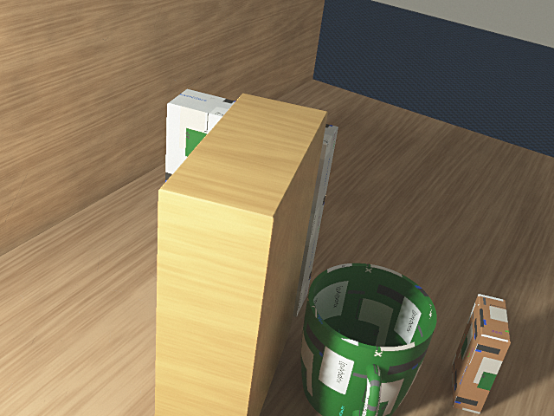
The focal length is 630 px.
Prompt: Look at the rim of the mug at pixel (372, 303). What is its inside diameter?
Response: roughly 3.6 inches

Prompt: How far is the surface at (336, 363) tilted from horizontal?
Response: roughly 89°

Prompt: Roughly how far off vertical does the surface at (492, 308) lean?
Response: roughly 90°

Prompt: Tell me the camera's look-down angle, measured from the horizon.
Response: roughly 33°

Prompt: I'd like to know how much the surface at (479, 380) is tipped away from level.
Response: roughly 90°

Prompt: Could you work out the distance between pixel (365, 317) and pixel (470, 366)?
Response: roughly 3.8 inches

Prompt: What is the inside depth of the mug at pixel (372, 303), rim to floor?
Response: roughly 3.5 inches

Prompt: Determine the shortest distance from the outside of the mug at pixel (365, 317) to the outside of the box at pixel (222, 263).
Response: roughly 0.6 inches

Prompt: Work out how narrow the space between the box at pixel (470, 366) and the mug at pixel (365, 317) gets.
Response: roughly 1.5 inches

